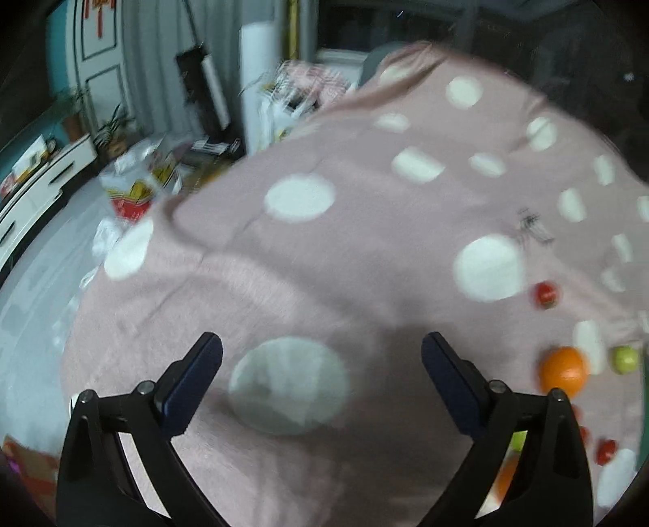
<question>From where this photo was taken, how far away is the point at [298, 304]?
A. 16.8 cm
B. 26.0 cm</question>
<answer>A</answer>
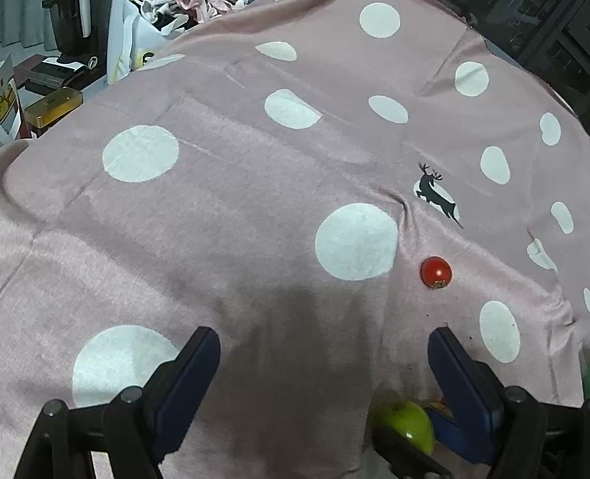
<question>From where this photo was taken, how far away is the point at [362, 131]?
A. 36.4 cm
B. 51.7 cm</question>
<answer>A</answer>
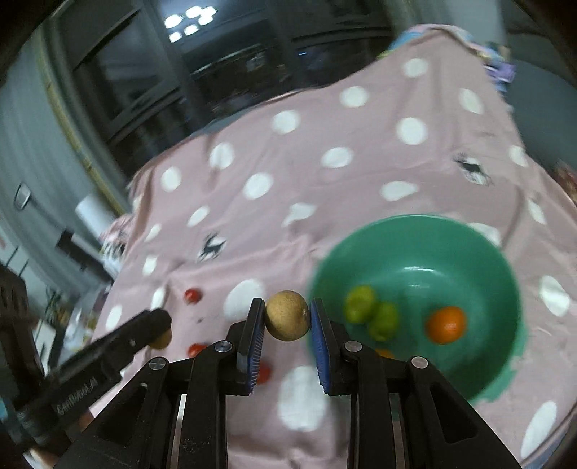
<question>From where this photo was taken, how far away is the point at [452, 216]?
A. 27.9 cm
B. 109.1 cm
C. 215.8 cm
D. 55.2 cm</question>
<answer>A</answer>
